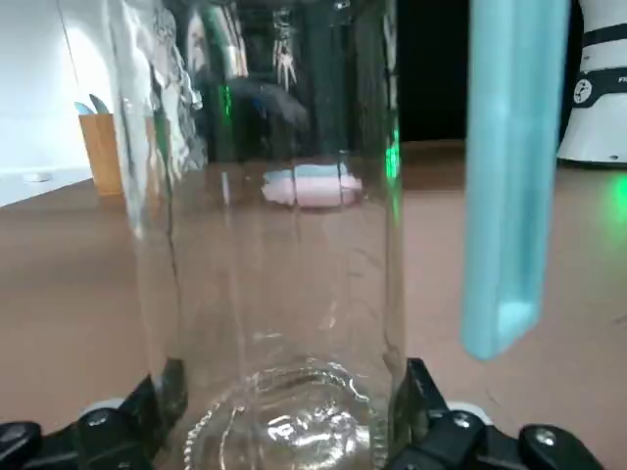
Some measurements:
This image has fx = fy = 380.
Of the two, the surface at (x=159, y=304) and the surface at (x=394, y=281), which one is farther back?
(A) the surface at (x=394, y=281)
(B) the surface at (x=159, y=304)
A
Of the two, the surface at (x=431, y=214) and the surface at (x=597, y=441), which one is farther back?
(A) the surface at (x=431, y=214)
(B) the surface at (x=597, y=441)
A
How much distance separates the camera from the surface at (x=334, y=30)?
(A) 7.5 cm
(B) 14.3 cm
B
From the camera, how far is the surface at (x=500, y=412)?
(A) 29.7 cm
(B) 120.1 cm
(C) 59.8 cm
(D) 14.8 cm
D
